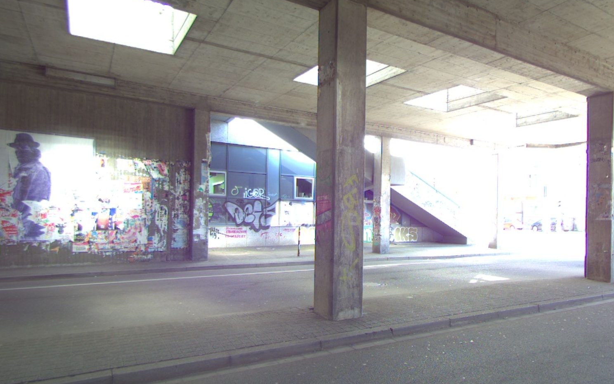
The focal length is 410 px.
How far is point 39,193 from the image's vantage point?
1090 centimetres

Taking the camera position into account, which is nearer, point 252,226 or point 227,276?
point 227,276

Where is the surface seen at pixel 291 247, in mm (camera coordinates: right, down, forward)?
(-619, 2138, 16270)

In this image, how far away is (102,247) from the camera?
11.5 metres

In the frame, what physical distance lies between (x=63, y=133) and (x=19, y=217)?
232 cm

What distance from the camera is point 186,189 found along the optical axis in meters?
12.6

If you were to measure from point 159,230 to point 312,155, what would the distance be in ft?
26.5

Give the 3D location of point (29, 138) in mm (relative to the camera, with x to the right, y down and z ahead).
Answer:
(-6988, -1269, 10855)

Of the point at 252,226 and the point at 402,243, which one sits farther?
the point at 402,243

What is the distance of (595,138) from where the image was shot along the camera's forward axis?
28.9 ft

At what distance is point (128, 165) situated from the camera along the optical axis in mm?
11878

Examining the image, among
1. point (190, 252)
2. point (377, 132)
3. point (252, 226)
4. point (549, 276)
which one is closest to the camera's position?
point (549, 276)

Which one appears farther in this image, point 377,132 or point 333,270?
point 377,132

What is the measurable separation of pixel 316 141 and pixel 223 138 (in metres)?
11.7

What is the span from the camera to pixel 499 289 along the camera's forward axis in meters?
7.07

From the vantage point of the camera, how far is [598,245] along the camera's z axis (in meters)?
8.62

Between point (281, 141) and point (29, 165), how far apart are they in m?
9.31

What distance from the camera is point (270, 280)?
8901 millimetres

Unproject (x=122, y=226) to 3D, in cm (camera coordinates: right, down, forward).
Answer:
(-517, 95, 1176)

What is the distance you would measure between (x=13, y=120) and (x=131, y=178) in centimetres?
292

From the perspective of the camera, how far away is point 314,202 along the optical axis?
5.57 metres

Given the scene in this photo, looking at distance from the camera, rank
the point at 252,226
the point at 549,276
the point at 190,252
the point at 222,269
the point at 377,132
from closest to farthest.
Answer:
the point at 549,276
the point at 222,269
the point at 190,252
the point at 377,132
the point at 252,226

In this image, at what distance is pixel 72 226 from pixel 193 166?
3524 mm
